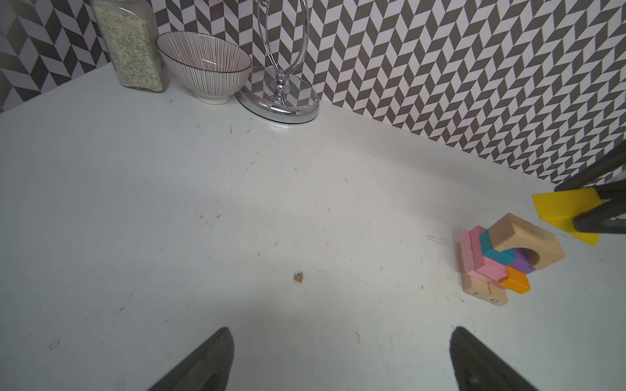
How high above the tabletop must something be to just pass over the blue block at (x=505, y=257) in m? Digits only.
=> 0.058
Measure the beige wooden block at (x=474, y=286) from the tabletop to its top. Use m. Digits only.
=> 0.015
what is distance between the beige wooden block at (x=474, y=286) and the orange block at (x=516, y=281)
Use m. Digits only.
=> 0.044
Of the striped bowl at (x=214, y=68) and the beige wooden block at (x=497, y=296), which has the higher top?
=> striped bowl
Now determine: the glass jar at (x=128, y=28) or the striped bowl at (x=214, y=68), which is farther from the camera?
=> striped bowl
